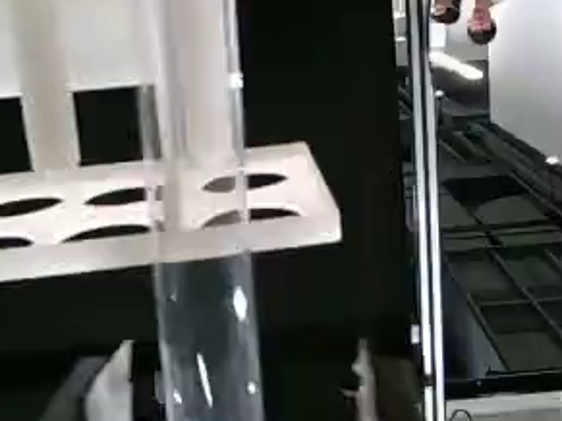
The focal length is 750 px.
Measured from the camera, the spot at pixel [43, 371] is 1584 millimeters away.
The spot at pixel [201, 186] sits 136 millimeters from the camera.
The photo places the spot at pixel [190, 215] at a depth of 137 millimeters.
